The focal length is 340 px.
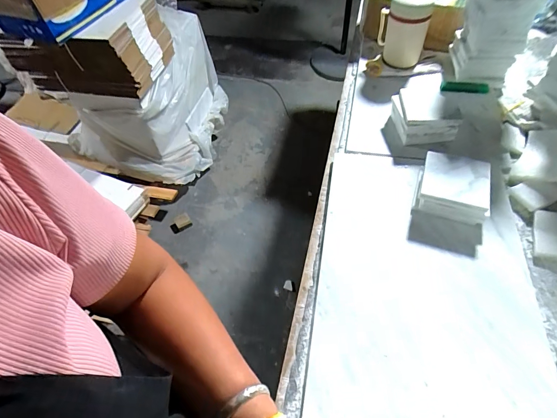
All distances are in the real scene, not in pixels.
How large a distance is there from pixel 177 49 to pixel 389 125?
1107 mm

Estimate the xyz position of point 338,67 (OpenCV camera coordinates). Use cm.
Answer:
(29.6, -69.7, 166.5)

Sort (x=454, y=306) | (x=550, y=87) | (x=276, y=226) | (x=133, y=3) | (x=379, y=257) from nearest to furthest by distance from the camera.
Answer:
(x=454, y=306)
(x=379, y=257)
(x=550, y=87)
(x=133, y=3)
(x=276, y=226)

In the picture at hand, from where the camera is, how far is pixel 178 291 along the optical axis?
1.121ft

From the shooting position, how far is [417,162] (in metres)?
0.614

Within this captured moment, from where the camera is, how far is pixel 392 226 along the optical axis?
1.828 ft

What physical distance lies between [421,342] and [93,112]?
134.6cm

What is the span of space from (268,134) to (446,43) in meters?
1.096

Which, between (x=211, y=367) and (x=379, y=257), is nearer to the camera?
(x=211, y=367)

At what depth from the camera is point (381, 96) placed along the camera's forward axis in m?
0.725

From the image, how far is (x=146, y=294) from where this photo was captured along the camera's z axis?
32.3cm

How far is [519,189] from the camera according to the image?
22.51 inches

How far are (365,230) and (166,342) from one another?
35.9 cm

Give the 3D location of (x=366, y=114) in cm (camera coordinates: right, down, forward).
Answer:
(18.7, -20.1, 71.6)

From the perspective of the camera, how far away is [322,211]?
60.9 centimetres

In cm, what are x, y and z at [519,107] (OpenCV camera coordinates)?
(47.4, -20.1, 66.6)

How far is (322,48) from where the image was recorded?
65.29 inches

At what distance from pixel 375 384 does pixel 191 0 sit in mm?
1957

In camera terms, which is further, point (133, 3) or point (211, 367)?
point (133, 3)

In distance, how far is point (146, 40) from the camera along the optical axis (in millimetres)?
1136

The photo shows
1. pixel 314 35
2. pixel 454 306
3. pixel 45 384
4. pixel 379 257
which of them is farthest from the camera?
pixel 314 35

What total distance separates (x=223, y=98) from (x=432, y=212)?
1404 millimetres
